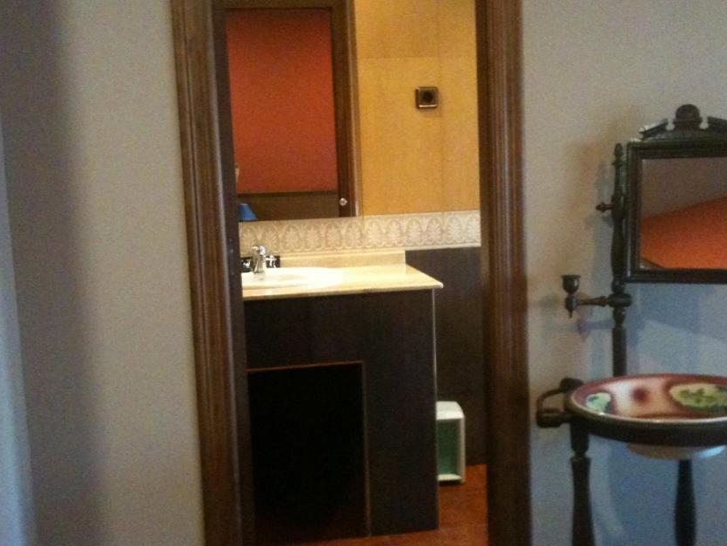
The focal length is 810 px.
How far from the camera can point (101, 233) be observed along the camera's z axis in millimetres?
1906

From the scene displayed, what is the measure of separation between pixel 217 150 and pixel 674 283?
1160 mm

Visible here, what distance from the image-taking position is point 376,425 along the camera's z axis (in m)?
2.92

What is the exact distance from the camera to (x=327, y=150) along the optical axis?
3.37 m

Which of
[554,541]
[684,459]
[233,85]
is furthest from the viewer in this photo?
[233,85]

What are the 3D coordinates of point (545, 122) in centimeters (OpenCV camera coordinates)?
(45, -38, 201)

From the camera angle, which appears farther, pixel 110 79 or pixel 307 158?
pixel 307 158

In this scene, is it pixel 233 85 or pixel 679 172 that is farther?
pixel 233 85

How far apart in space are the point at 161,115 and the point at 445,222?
180 centimetres

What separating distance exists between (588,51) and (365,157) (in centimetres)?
151

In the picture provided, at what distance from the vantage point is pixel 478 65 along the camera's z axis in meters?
2.04

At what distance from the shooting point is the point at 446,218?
3487mm

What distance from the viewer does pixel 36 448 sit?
1944 millimetres

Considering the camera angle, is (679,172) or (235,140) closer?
(679,172)

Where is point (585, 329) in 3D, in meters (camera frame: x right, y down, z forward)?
(0.57, 0.15, 2.07)

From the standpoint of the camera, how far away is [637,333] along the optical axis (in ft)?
6.88

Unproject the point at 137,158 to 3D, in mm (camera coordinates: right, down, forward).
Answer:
(-528, -267, 1899)

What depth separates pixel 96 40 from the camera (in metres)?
1.87

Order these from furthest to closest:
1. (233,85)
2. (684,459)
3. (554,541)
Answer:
1. (233,85)
2. (554,541)
3. (684,459)

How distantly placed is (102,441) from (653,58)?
167 centimetres

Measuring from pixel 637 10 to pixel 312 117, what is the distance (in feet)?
5.26

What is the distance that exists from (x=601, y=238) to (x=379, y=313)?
0.99 m

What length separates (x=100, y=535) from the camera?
1970mm
